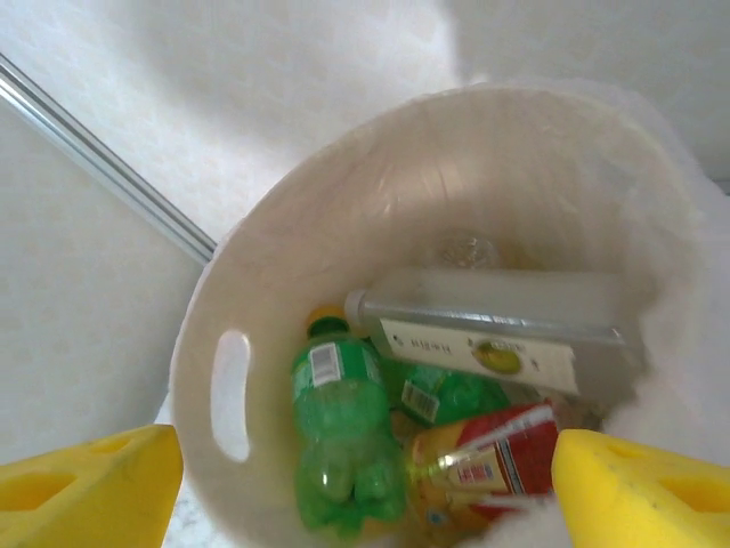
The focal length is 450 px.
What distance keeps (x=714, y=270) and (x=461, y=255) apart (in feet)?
0.775

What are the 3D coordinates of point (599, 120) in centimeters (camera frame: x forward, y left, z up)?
(20.6, -10.8, 7.3)

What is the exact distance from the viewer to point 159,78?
565 mm

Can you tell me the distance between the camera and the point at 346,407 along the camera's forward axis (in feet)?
0.843

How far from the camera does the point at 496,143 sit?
28.3 centimetres

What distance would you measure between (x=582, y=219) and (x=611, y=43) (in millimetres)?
238

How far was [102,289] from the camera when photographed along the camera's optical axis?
2.387ft

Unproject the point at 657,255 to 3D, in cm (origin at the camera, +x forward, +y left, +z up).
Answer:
(17.6, -11.6, 0.9)

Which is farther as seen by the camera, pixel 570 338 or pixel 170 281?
pixel 170 281

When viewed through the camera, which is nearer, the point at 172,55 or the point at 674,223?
the point at 674,223

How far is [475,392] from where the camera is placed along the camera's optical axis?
0.967 feet

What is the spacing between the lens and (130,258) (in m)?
0.777

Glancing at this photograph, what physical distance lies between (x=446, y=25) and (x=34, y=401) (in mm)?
715

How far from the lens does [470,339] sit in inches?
10.31

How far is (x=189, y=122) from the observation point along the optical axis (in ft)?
2.034

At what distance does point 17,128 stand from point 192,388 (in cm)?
63.2

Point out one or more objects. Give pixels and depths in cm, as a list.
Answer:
- green bottle (337, 434): 24.7 cm
- white label (534, 360): 24.0 cm
- bin (399, 194): 34.0 cm
- red-labelled bottle (491, 462): 24.0 cm

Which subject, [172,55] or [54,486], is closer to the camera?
[54,486]
